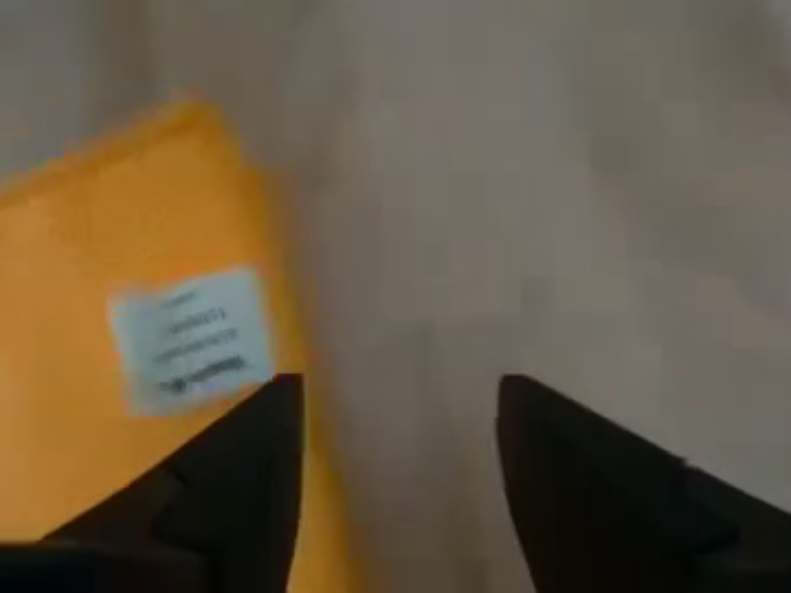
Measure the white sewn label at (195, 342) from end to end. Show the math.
True span ~ 2.9 cm
Edge pixels: (119, 360), (267, 326)
Span in the image = sqrt((267 - 119)**2 + (360 - 326)**2) = 152 px
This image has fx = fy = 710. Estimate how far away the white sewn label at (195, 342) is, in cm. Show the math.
Distance from the camera = focal length * true span / span in the image = 710 * 2.9 / 152 = 13.5 cm
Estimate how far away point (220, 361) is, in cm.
13.5
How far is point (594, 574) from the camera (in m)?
0.08
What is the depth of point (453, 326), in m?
0.13
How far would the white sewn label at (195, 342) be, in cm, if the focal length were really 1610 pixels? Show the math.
Distance from the camera = focal length * true span / span in the image = 1610 * 2.9 / 152 = 30.7 cm
